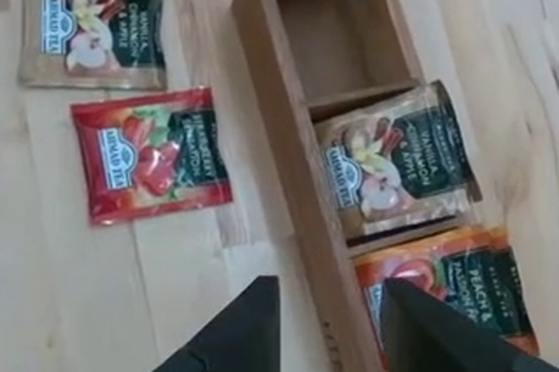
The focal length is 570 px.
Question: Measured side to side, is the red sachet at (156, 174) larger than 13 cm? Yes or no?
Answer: no

